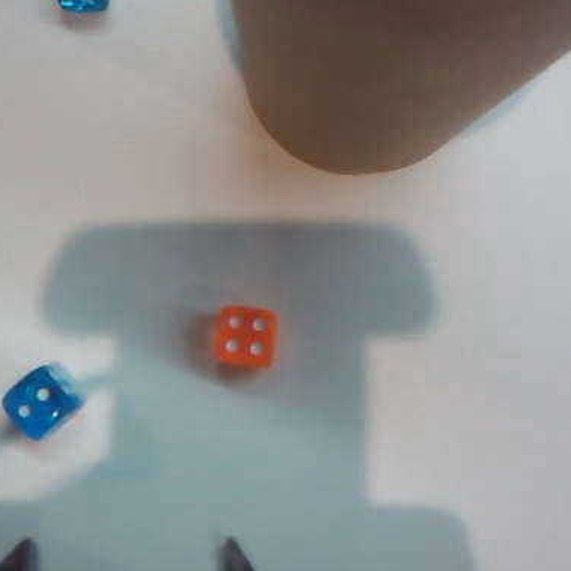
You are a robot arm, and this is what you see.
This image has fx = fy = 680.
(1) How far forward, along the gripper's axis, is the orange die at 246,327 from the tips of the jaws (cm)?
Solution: 4.9 centimeters
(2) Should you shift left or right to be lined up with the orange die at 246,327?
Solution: right
